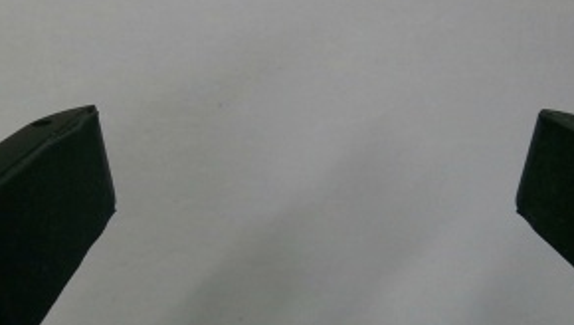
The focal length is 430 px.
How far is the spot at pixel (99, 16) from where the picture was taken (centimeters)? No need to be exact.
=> 20 centimeters
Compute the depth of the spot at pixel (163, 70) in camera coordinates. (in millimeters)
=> 188 millimeters
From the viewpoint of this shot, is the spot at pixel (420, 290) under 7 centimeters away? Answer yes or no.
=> no
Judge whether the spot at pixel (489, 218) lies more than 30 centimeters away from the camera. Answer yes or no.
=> no
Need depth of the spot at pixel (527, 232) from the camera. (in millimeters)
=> 157 millimeters
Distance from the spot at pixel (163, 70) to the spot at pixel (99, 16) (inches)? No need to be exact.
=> 2 inches
